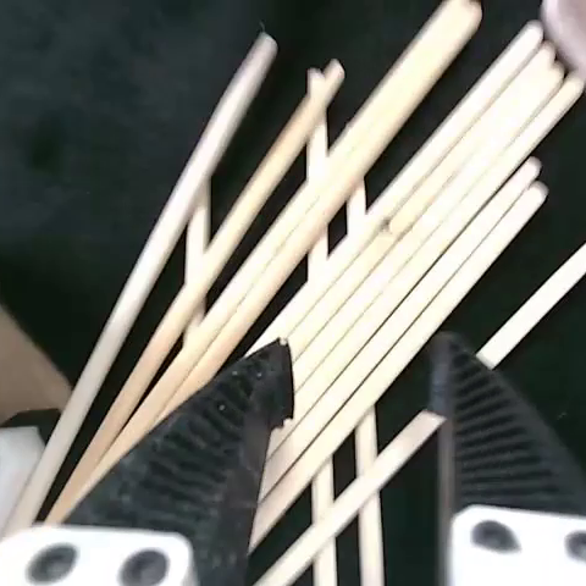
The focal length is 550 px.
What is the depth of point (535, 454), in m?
0.093
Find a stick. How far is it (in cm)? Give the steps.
Position in the image: (237, 98)
Endpoints: (11, 532), (268, 37)
Span in the image = √((268 − 11)² + (532 − 37)²) = 558 px
Real span ≈ 16.2 cm
Depth = focal length × real span ÷ span in the image = 550 × 16.2 ÷ 558 = 16.0 cm
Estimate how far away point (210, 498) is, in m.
0.088
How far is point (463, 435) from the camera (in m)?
0.100
